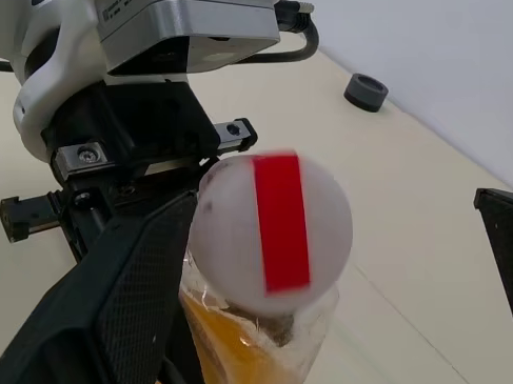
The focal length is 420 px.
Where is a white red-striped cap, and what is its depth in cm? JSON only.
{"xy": [270, 231], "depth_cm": 10.9}
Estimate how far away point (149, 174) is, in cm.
14.0
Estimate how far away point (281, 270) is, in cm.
11.0
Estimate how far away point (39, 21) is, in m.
0.16
